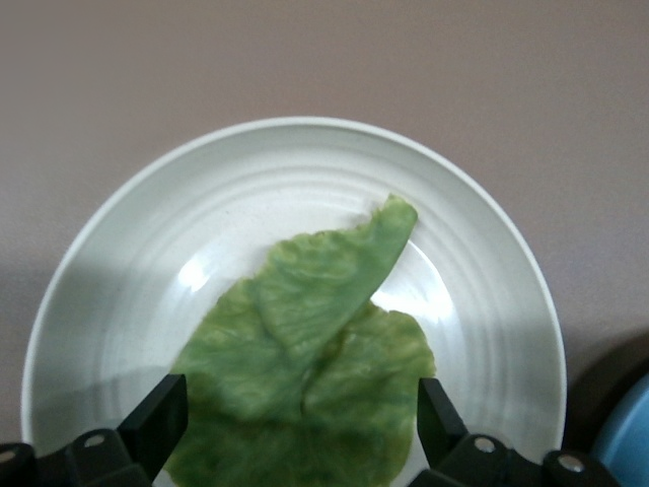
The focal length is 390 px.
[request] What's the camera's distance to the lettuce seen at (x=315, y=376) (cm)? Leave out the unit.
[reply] 15.4
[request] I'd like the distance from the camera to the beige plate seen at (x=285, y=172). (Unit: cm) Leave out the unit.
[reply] 16.4
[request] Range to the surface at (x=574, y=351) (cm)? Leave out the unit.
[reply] 18.1
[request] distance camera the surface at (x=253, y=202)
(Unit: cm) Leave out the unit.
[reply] 16.5
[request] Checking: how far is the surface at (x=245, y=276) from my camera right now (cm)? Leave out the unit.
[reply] 16.3
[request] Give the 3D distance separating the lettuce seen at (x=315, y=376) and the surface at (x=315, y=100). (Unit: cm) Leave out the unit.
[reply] 12.1
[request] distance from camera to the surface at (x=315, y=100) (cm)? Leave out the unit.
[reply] 18.1
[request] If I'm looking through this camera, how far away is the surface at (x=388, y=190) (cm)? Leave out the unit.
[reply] 16.6
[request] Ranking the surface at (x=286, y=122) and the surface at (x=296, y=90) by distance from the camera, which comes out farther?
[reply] surface at (x=296, y=90)
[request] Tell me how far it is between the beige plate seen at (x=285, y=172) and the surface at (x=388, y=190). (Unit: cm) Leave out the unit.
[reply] 4.4
